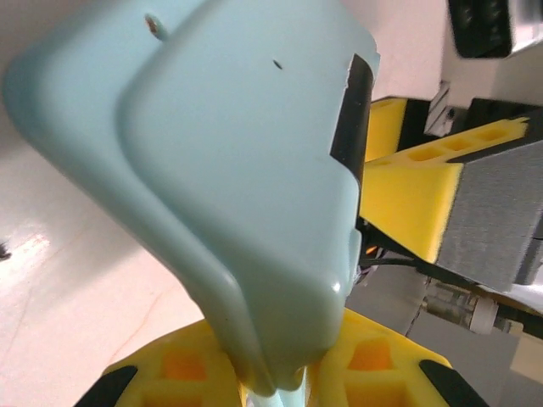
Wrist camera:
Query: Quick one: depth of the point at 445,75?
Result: It's 54.6 centimetres away.
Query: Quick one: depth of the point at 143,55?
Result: It's 6.5 centimetres away.
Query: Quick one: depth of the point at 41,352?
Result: It's 14.3 centimetres away.
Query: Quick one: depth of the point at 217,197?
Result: It's 6.2 centimetres away.
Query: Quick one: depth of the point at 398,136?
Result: It's 20.1 centimetres away.
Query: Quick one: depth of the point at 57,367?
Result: It's 15.1 centimetres away.
